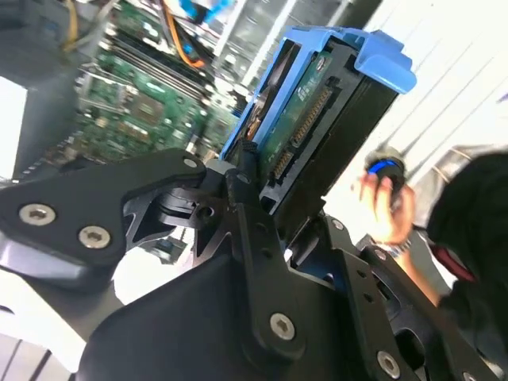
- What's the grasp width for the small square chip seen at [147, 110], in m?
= 0.042
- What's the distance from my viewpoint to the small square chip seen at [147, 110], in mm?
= 472
